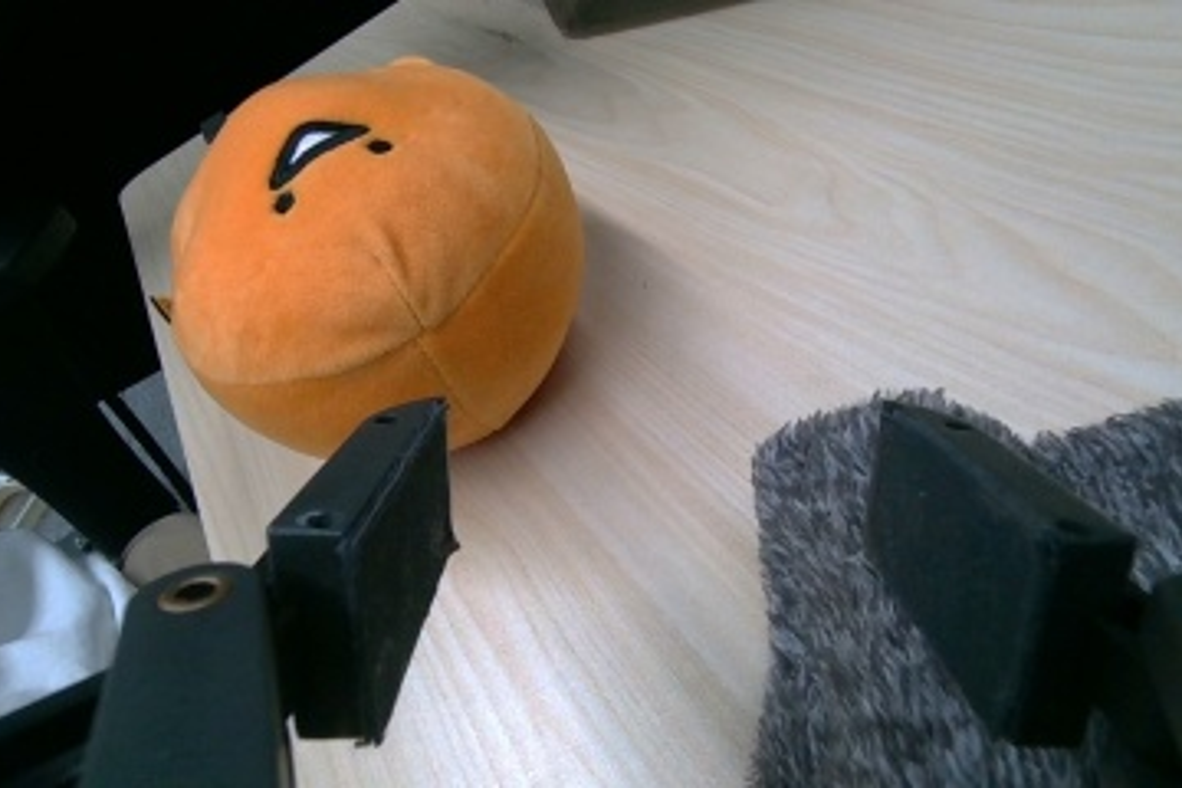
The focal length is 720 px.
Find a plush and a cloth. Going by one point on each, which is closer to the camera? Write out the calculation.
Plush: at (375, 231), depth ≈ 16.5 cm
Cloth: at (8, 609), depth ≈ 33.4 cm
Compare the depths: 16.5 < 33.4
Answer: plush
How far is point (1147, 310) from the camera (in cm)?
17.7
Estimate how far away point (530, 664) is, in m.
0.178
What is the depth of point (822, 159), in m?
0.259
